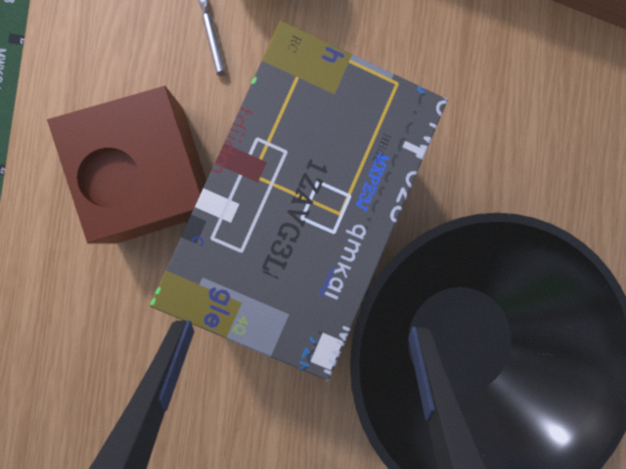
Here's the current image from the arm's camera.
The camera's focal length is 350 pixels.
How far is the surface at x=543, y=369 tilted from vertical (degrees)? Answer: 48 deg
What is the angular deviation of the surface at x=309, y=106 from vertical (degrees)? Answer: 90 deg
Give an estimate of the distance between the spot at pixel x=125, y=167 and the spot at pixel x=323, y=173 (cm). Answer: 12 cm
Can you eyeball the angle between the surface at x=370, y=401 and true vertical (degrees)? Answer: 32 deg
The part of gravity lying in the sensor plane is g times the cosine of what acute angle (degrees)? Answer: 86 deg
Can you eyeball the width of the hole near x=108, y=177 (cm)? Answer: 3 cm
